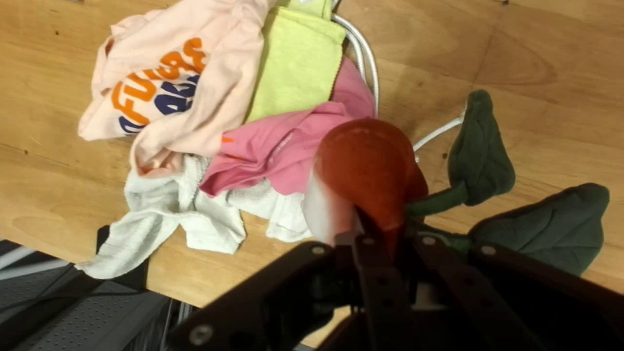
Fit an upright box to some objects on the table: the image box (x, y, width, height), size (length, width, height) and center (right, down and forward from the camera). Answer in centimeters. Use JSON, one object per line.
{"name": "pink cloth", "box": [200, 59, 175, 137], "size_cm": [18.4, 8.2, 8.9], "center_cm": [-2.1, -3.3, 36.8]}

